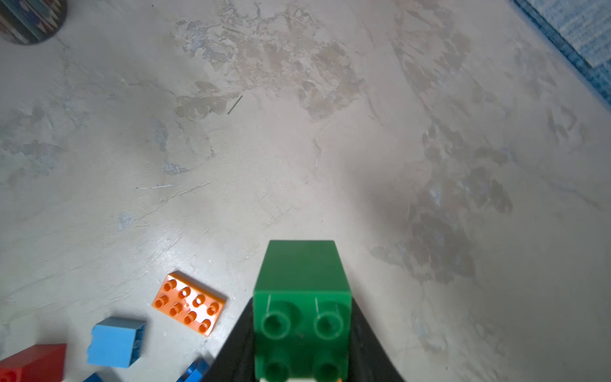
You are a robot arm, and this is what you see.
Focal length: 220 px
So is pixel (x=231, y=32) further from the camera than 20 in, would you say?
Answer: No
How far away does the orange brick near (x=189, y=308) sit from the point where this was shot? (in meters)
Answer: 0.219 m
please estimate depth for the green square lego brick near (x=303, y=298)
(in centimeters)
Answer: 7.8 cm
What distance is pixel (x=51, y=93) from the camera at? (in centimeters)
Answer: 24.4 cm
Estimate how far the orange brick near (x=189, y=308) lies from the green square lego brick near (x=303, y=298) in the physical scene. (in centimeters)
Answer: 19.6 cm
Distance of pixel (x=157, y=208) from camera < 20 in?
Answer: Yes
